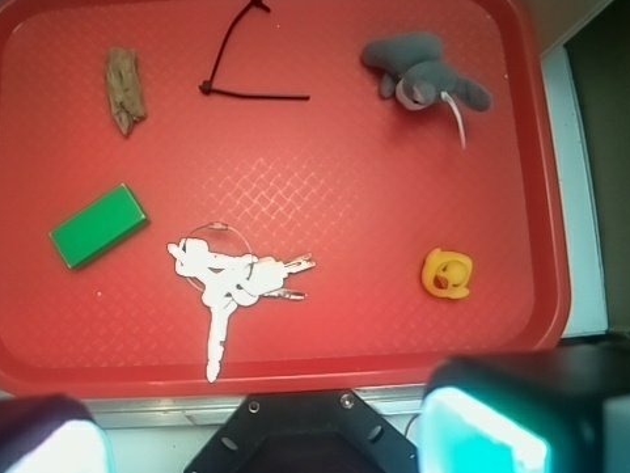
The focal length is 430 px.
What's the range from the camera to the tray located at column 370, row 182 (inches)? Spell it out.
thirteen inches
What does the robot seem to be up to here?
It seems to be positioned over a tray of small objects, perhaps getting ready to pick one up.
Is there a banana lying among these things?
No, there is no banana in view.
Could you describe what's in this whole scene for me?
A red tray holds a handful of small items spread apart: a gray plush toy, a yellow rubber duck, a green block, a bunch of keys on a ring, a brown piece that looks like wood, and a bent black strip like a cable tie. Dark parts of the gripper show along the bottom edge of the view.
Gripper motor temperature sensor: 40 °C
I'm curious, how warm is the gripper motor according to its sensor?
The sensor reads 40 °C.
